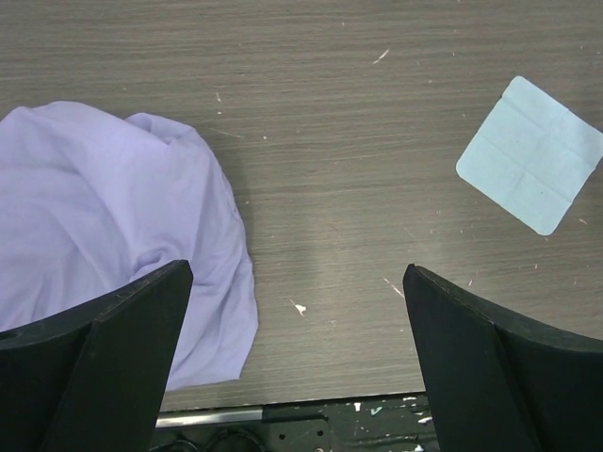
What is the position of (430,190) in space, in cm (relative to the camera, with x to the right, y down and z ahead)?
(14.2, -4.1, 40.9)

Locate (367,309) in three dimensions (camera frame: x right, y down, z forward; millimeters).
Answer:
(72, 89, 401)

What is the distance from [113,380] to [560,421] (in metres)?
0.094

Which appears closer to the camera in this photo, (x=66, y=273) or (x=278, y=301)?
(x=66, y=273)

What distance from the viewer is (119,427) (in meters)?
0.092

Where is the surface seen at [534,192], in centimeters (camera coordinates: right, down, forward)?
(26.4, -4.0, 41.5)

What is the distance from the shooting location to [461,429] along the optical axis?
0.097 metres

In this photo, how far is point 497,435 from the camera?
8.1 centimetres

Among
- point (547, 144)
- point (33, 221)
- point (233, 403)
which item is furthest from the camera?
point (547, 144)

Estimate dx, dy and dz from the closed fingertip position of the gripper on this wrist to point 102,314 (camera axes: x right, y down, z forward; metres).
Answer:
(-0.046, 0.004, -0.060)

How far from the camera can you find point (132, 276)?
13.37 inches

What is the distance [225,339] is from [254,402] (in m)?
0.079

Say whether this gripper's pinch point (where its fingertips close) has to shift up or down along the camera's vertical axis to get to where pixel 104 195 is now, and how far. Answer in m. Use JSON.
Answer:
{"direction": "up", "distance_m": 0.044}

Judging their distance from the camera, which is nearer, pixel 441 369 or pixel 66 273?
pixel 441 369

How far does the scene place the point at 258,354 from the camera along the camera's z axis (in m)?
0.394

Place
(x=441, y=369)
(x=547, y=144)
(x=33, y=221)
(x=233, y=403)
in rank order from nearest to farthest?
(x=441, y=369)
(x=33, y=221)
(x=233, y=403)
(x=547, y=144)

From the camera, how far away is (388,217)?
0.405 meters

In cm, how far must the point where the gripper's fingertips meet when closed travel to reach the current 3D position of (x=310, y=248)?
25.1

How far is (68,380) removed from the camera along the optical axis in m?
0.071

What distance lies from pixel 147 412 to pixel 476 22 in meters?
0.489

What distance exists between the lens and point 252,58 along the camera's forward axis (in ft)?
1.319

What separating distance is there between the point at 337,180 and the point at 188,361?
24.1cm

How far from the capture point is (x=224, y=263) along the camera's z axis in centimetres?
35.9

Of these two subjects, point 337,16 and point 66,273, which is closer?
point 66,273

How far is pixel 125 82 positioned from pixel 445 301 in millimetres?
409

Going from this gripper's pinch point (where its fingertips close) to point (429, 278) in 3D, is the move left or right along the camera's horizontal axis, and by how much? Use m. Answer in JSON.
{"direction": "right", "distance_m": 0.045}

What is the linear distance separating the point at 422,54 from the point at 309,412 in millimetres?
415
